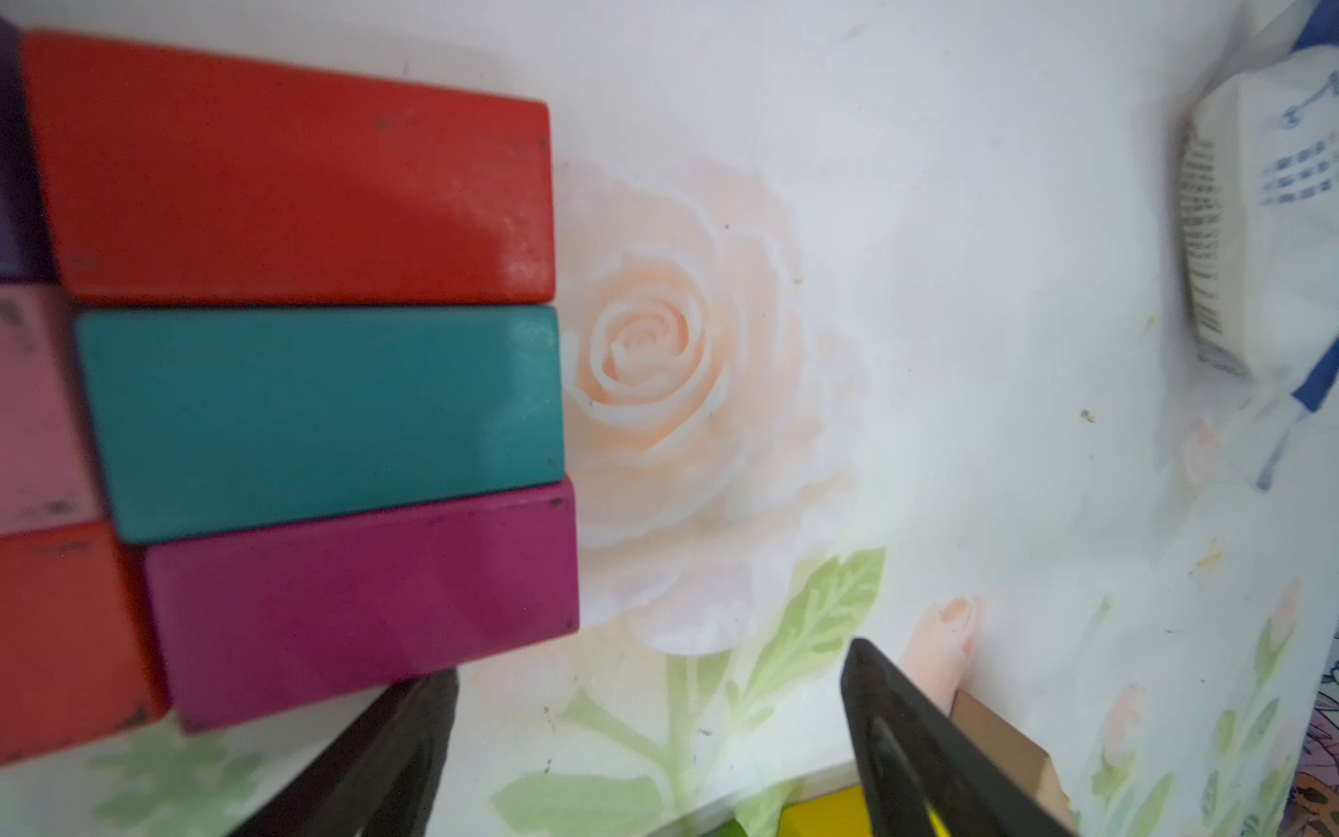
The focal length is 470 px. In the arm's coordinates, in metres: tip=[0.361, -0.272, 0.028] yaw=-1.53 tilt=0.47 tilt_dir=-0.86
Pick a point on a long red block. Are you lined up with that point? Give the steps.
Long red block: pixel (239, 181)
Going straight down, the gripper lands at: (627, 617)
Error right in the picture ≈ -0.059 m
Error up in the picture ≈ 0.083 m
Picture right, in the arm's axes = (cos(yaw), sin(yaw)) = (cos(-1.53), sin(-1.53)) = (0.041, -0.999)
Picture up, in the arm's axes = (-sin(yaw), cos(yaw)) = (0.999, 0.041)
Move = error right * picture right + error up * picture up = -0.059 * (0.041, -0.999) + 0.083 * (0.999, 0.041) = (0.080, 0.062) m
Goal = tip + move = (0.361, -0.272) + (0.080, 0.062) = (0.441, -0.210) m
Distance to move = sqrt(0.080^2 + 0.062^2) = 0.101 m
Lined up (within 0.02 m)? 0.101 >= 0.02, so no
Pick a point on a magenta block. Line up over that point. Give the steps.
Magenta block: pixel (300, 614)
Going straight down, the gripper lands at: (627, 617)
Error right in the picture ≈ -0.058 m
Error up in the picture ≈ 0.023 m
Picture right, in the arm's axes = (cos(yaw), sin(yaw)) = (cos(-1.53), sin(-1.53)) = (0.041, -0.999)
Picture up, in the arm's axes = (-sin(yaw), cos(yaw)) = (0.999, 0.041)
Move = error right * picture right + error up * picture up = -0.058 * (0.041, -0.999) + 0.023 * (0.999, 0.041) = (0.021, 0.059) m
Goal = tip + move = (0.361, -0.272) + (0.021, 0.059) = (0.382, -0.213) m
Distance to move = sqrt(0.021^2 + 0.059^2) = 0.063 m
Lined up before moving (within 0.02 m)? 0.063 >= 0.02, so no
